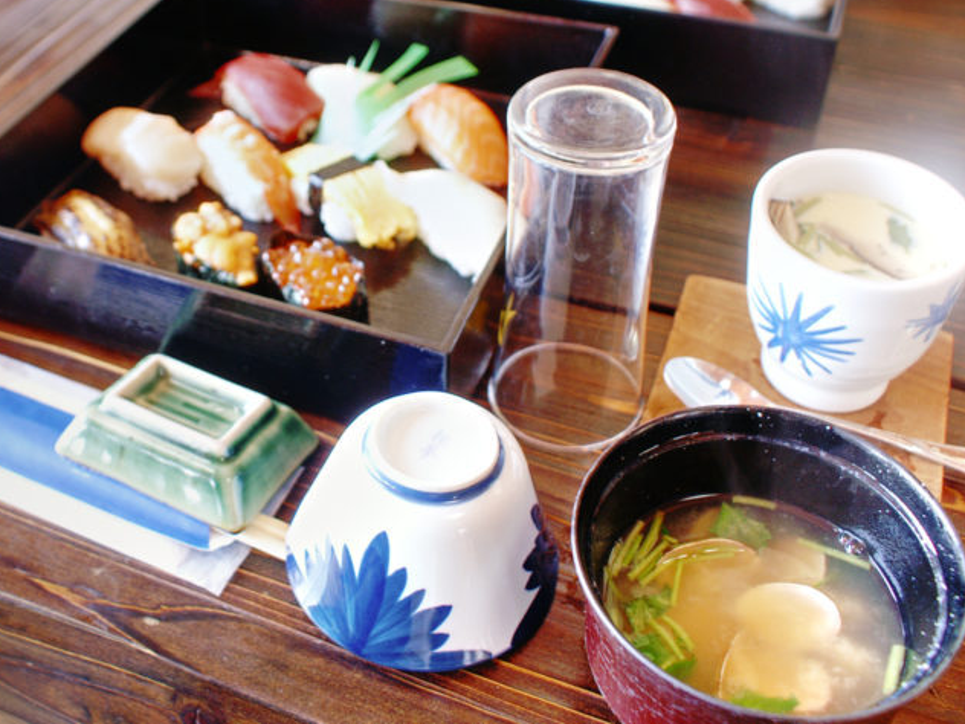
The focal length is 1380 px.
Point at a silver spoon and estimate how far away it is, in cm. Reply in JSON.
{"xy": [744, 393], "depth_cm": 44.7}
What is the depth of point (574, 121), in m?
0.428
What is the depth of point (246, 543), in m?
0.417
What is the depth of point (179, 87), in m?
0.648
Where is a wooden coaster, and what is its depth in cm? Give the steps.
Location: (738, 352)
Opposite edges: (672, 324), (945, 417)
Size in the image = sqrt((945 - 672)**2 + (417 - 324)**2) = 288 px
Real size ~ 9.7 cm
Depth = focal length * real size / size in the image = 1380 * 9.7 / 288 = 46.5 cm
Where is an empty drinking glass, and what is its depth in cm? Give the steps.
Location: (579, 257)
Opposite edges: (561, 451), (594, 69)
Size in the image = sqrt((594 - 561)**2 + (451 - 69)**2) = 383 px
Real size ~ 12.6 cm
Depth = focal length * real size / size in the image = 1380 * 12.6 / 383 = 45.4 cm
